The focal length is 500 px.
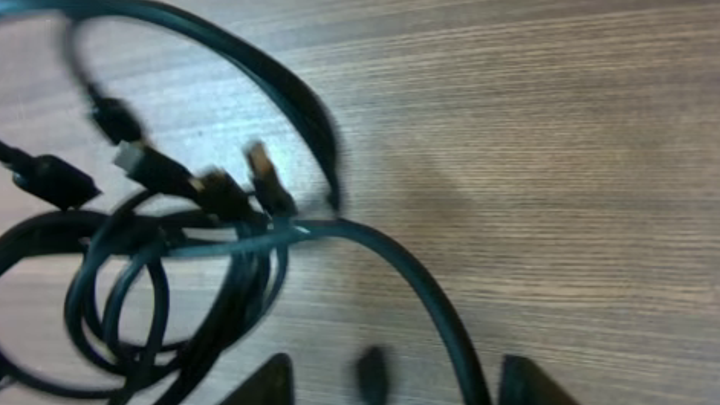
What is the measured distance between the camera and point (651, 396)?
0.760 feet

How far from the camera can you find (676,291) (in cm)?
22.7

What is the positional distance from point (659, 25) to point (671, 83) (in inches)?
1.17

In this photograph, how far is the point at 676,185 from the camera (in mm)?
228

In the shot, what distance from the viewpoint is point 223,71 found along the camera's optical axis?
0.34 metres

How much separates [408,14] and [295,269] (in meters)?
0.17

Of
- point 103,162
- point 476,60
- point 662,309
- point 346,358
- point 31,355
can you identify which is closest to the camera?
point 662,309

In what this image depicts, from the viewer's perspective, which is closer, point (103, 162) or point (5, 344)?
point (103, 162)

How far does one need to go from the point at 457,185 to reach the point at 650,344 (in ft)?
0.41

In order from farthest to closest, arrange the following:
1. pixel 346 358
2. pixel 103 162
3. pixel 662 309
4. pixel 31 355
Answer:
pixel 31 355 > pixel 103 162 > pixel 346 358 > pixel 662 309

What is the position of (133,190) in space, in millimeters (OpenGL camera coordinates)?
(-160, 9, -367)

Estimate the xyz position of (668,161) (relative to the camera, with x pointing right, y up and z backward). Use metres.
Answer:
(0.151, 0.020, -0.229)

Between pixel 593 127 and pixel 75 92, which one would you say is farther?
pixel 75 92

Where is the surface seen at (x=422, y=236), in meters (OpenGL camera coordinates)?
(0.036, -0.019, -0.280)

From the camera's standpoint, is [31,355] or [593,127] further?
[31,355]

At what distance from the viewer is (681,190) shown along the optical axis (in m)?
0.23

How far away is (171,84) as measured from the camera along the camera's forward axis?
354mm

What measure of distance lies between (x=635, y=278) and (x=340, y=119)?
185mm

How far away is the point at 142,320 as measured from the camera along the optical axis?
0.36m

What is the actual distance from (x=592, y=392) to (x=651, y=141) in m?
0.13

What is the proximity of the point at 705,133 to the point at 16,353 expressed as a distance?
0.50 m

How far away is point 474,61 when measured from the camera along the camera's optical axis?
0.880ft

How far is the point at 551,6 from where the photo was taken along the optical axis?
0.826 feet
